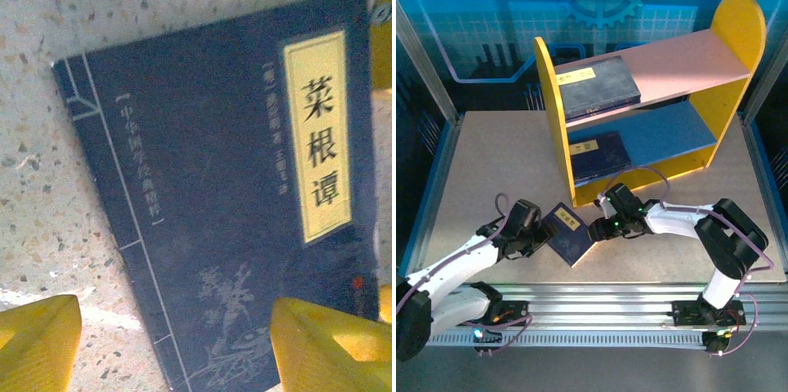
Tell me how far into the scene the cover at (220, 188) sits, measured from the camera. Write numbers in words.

five inches

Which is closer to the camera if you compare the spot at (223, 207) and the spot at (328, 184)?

the spot at (223, 207)

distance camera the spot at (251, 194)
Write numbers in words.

six inches

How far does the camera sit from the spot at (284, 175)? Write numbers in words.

six inches

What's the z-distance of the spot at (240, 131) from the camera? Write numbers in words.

five inches

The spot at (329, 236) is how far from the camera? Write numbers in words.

seven inches

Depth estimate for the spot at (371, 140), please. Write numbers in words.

six inches

